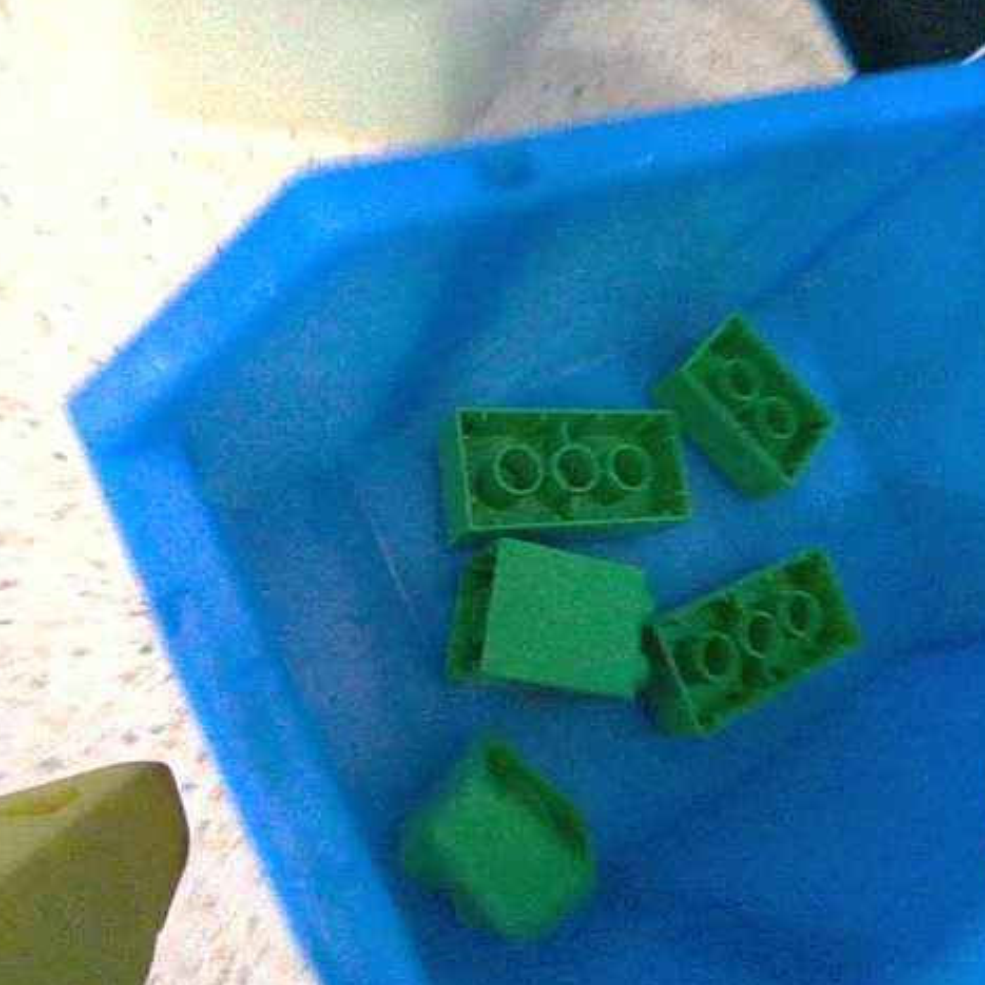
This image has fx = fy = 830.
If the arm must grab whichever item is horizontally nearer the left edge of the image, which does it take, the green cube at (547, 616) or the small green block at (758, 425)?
the green cube
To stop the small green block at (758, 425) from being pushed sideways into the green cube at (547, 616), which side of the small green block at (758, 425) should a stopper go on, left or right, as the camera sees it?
left
